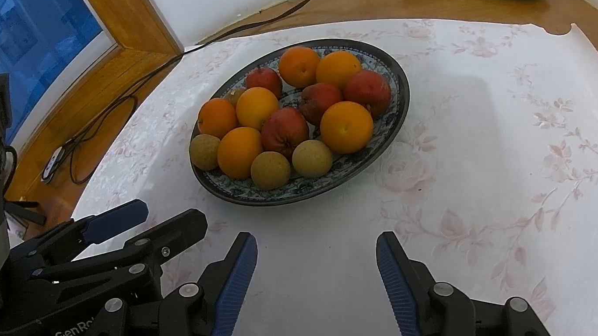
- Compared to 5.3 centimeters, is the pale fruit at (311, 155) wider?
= no
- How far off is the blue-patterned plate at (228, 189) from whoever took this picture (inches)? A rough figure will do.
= 7
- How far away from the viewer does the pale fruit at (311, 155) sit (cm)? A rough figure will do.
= 15
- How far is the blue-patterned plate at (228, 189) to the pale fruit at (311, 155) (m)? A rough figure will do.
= 0.06
